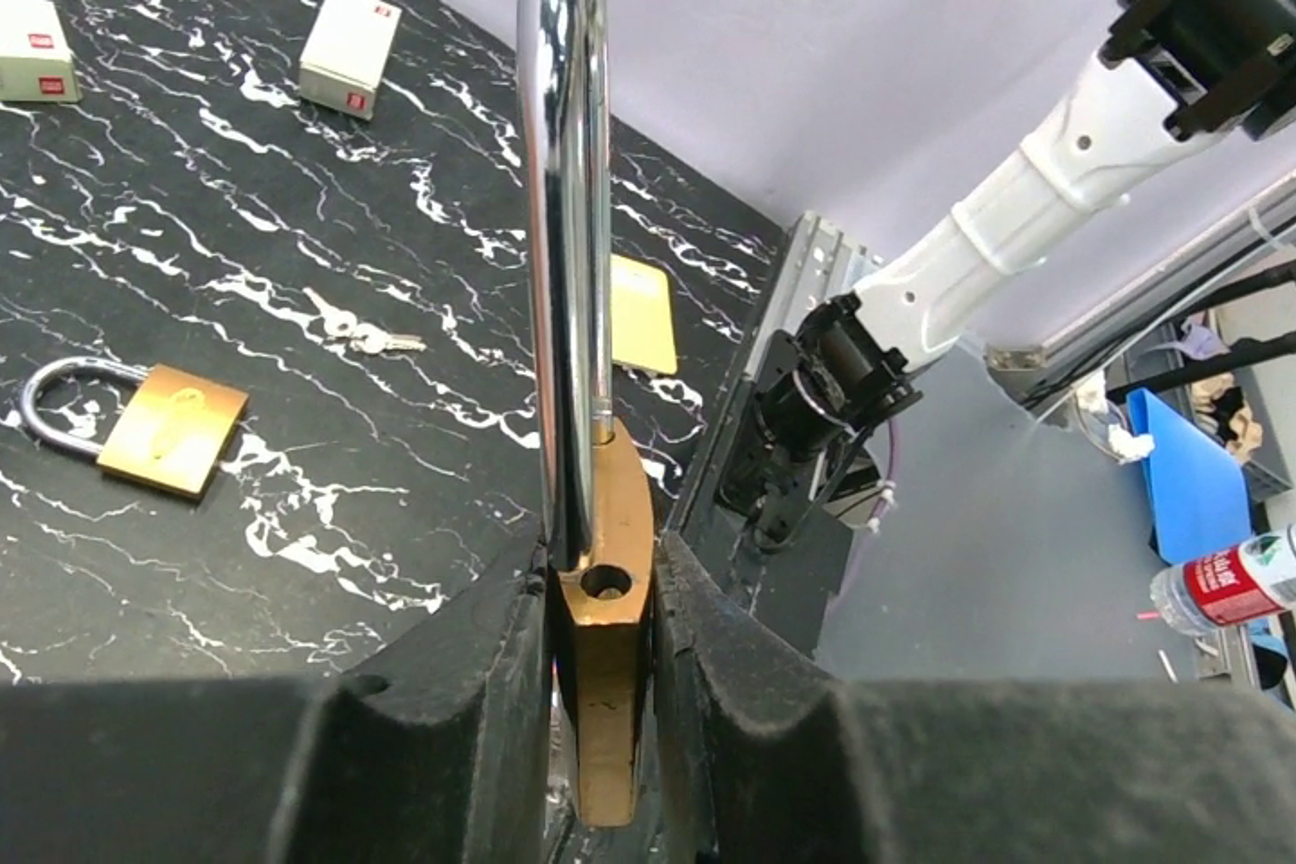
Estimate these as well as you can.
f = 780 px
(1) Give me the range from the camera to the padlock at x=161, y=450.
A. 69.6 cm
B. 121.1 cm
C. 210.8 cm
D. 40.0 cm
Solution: D. 40.0 cm
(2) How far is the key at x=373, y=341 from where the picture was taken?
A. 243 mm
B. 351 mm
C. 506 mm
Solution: C. 506 mm
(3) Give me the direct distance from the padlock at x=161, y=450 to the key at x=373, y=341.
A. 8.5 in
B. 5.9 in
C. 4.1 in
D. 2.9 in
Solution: B. 5.9 in
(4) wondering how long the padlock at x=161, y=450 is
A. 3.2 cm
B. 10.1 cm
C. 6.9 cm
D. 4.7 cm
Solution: B. 10.1 cm
